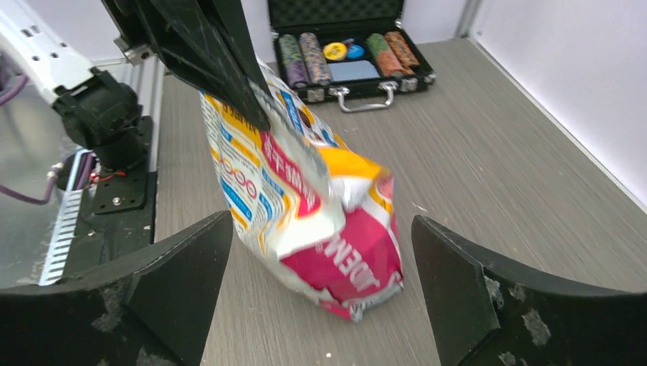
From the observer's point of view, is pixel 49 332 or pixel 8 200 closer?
pixel 49 332

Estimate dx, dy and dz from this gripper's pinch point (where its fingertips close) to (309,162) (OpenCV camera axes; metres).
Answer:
(-0.007, -0.030, 0.055)

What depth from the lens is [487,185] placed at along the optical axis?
0.516 metres

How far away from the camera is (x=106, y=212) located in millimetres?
460

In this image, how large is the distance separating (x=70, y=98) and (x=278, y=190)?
332 millimetres

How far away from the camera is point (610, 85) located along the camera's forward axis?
0.534 metres

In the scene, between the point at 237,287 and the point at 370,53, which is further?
the point at 370,53

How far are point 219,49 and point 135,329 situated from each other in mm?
152

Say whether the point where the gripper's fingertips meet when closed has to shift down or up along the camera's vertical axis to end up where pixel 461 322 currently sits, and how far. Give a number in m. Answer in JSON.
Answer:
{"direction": "down", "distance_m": 0.023}

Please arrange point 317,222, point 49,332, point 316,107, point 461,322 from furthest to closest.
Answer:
point 316,107, point 317,222, point 461,322, point 49,332

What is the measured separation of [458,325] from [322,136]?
0.552ft

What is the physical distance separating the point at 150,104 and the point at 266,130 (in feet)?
1.662

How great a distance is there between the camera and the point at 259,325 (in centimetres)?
38.0

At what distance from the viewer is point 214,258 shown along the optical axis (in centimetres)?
13.0

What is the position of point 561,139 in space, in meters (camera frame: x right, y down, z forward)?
(0.423, -0.079, 0.586)

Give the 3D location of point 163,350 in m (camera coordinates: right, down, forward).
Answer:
(-0.044, 0.046, 0.090)

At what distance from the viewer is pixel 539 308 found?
0.201ft

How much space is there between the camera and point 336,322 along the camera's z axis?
0.385 meters

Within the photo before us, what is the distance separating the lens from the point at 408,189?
508 millimetres

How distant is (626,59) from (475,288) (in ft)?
2.102

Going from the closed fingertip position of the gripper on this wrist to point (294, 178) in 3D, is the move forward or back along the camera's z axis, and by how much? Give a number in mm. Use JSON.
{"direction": "forward", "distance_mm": 68}

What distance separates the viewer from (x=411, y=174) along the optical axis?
1.725 feet

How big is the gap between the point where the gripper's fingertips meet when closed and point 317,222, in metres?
0.055

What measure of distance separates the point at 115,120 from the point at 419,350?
470mm

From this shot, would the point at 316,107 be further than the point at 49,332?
Yes

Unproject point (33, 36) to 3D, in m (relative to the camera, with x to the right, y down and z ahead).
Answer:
(-0.332, -0.168, 0.372)

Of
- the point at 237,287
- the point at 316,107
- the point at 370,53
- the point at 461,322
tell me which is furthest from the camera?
the point at 370,53
